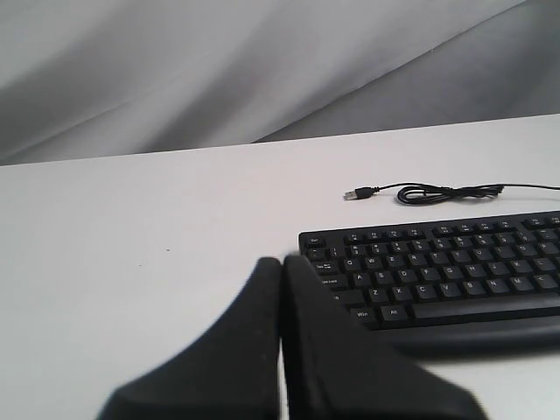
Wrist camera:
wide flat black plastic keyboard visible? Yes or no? Yes
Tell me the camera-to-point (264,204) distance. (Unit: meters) 0.515m
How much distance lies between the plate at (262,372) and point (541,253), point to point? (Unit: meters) No plate visible
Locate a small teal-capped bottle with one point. Not in the image
